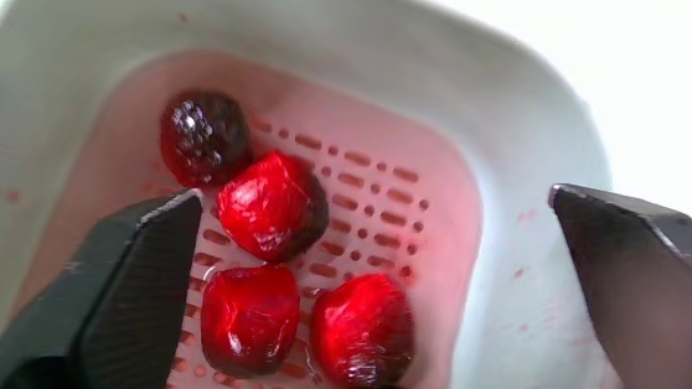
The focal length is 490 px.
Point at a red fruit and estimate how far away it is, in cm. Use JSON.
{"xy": [273, 206], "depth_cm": 13.1}
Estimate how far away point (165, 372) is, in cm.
7.7
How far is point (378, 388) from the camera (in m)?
0.13
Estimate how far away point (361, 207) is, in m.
0.15
